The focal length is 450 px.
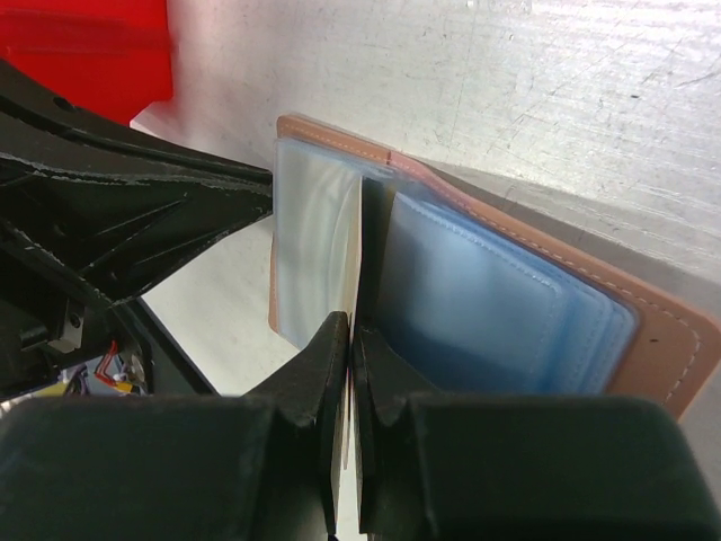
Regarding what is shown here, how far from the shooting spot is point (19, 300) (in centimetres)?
15.4

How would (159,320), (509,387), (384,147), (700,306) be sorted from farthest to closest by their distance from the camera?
(159,320)
(384,147)
(509,387)
(700,306)

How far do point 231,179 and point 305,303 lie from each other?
5.7 cm

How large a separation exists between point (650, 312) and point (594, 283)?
1.2cm

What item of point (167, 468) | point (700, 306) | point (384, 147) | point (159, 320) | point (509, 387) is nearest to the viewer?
point (167, 468)

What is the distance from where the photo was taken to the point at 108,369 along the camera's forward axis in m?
0.48

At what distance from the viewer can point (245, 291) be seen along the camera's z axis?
0.810 feet

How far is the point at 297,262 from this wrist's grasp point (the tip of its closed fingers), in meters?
0.04

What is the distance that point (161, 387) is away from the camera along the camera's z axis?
425 mm

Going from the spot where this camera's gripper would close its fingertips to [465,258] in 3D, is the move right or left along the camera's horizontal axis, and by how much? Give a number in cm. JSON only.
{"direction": "right", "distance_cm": 3.1}

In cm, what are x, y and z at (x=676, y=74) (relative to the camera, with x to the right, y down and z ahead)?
(6.2, -3.8, 8.5)

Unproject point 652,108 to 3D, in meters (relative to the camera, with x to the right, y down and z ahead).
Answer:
(0.060, -0.033, 0.089)

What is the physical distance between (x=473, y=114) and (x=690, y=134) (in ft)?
0.16

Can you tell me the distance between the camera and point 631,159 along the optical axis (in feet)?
0.31

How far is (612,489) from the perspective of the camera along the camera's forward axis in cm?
2.9

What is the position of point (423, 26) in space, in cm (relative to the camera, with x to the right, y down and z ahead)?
(1.8, -6.8, 12.3)

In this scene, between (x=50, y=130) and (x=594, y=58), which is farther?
(x=50, y=130)

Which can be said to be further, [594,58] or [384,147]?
[384,147]

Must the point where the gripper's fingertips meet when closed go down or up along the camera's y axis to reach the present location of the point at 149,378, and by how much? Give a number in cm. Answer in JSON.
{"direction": "down", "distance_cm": 9.0}

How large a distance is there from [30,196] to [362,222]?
111mm

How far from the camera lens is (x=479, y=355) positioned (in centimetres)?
11.8

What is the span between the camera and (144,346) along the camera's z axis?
421 mm

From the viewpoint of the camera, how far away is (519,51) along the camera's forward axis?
105 mm

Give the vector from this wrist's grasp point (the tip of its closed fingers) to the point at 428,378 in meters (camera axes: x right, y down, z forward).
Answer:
(0.025, 0.015, -0.013)

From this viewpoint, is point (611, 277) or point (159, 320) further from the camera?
point (159, 320)

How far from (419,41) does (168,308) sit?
0.995 feet
